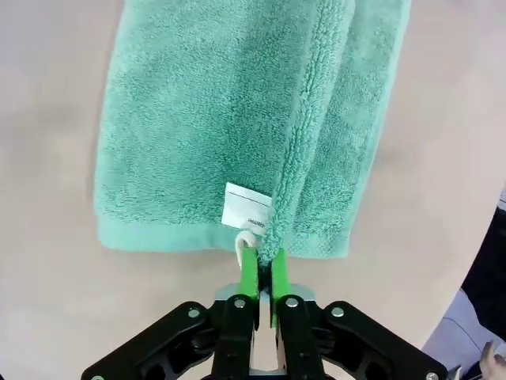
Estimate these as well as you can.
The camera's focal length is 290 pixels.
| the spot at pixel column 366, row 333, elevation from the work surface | 110 mm |
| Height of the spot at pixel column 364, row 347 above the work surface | 113 mm |
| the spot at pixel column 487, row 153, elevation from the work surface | 0 mm |
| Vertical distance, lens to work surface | 170 mm |
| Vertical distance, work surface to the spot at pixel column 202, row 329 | 97 mm |
